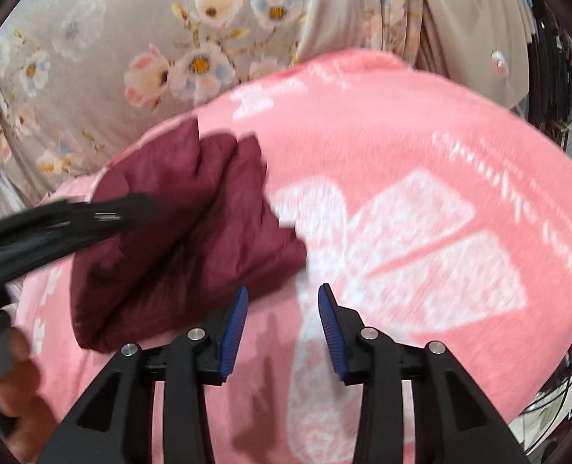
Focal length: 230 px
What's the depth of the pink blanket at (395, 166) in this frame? 25.7 cm.
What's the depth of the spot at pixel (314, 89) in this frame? 52.6 cm.
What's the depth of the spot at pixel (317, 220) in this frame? 23.7 cm.
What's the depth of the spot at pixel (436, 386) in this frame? 4.6 cm.
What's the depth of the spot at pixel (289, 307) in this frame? 18.2 cm.
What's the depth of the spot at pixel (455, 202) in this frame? 19.8 cm.
